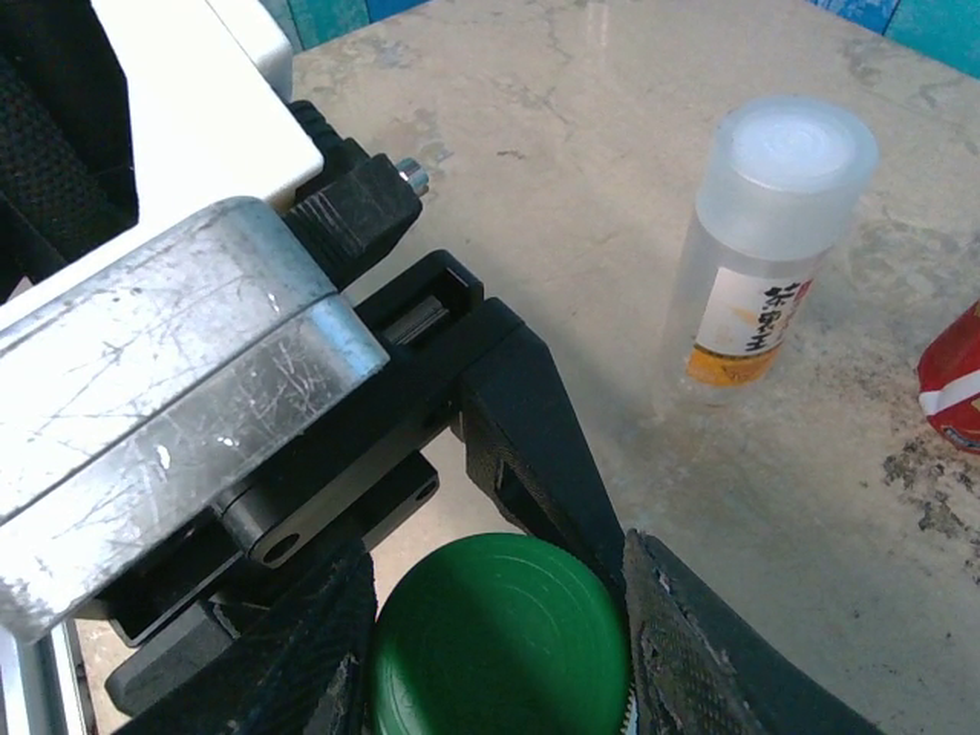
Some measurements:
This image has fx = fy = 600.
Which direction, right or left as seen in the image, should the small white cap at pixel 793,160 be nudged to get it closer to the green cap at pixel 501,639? Left.
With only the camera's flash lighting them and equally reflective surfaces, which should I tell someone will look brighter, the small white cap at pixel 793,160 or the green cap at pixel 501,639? The green cap.
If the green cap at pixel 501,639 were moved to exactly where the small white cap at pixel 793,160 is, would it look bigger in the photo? No.
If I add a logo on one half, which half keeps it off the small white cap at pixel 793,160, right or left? Left.
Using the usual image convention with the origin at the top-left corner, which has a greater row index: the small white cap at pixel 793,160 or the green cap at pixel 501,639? The green cap.
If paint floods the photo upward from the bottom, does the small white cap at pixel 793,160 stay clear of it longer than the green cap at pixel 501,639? Yes.
